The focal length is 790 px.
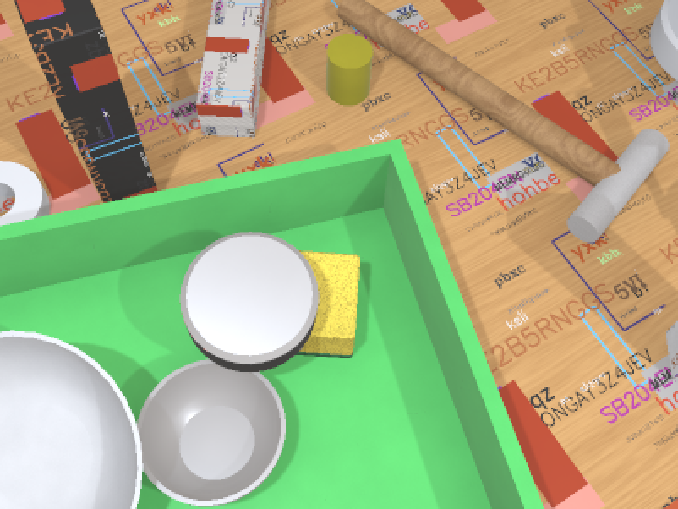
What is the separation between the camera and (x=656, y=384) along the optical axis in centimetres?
55.3

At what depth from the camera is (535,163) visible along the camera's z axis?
639mm

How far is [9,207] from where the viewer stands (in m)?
0.609

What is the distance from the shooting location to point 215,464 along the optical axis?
1.690 feet

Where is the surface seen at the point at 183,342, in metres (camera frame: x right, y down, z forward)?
(-0.108, 0.061, 0.558)

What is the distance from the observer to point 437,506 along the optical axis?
1.669 feet

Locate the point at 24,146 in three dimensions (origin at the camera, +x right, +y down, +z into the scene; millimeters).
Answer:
(-249, -86, 636)

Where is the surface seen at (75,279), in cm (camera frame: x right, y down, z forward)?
(-19.0, 1.8, 57.9)

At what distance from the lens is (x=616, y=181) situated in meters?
0.600

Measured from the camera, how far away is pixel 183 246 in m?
0.580

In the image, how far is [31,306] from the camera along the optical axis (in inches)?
22.37

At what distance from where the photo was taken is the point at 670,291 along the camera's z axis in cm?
58.7
